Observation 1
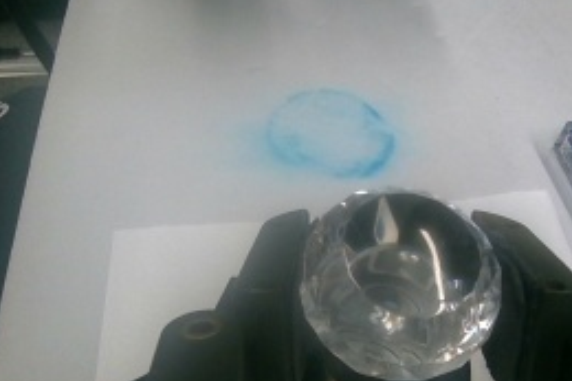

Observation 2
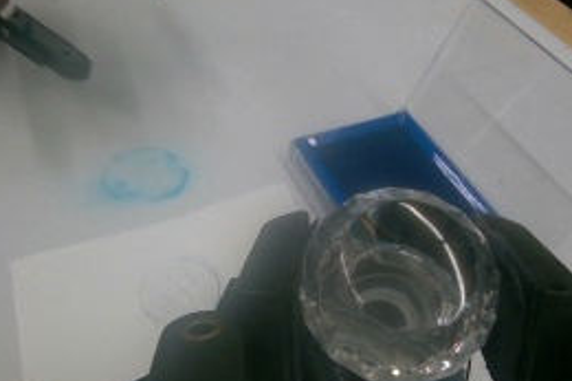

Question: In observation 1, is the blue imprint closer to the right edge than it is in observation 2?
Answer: yes

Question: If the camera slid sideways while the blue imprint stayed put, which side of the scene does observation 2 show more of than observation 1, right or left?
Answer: right

